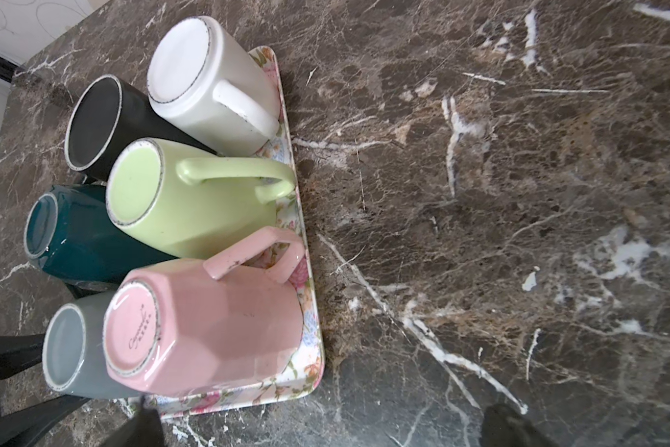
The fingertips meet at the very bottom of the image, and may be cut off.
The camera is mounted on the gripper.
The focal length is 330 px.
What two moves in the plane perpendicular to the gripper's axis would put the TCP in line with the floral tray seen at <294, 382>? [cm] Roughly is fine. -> left by 2 cm and down by 11 cm
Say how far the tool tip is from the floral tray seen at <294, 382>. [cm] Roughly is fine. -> 16 cm
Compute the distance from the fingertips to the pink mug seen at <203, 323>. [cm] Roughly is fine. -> 10 cm
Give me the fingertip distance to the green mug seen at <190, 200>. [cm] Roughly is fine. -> 16 cm
